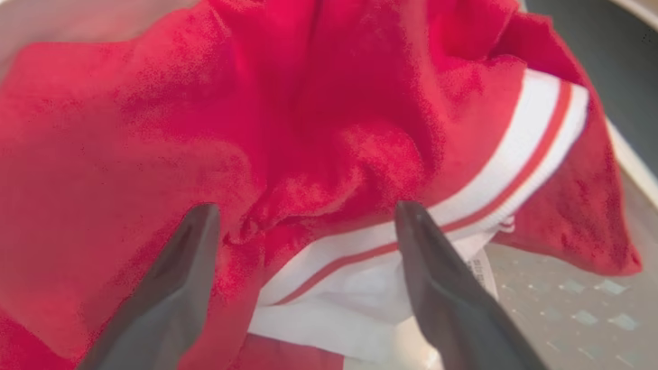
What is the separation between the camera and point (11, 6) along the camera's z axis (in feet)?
0.346

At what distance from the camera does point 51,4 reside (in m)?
0.113

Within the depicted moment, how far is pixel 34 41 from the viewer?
11.7 centimetres

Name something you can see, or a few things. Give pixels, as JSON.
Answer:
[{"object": "white striped band", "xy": [514, 156]}, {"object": "clothing", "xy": [298, 92]}]

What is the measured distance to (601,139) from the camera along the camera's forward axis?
4.64 inches

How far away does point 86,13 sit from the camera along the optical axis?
123 mm

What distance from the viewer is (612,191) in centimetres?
12.0
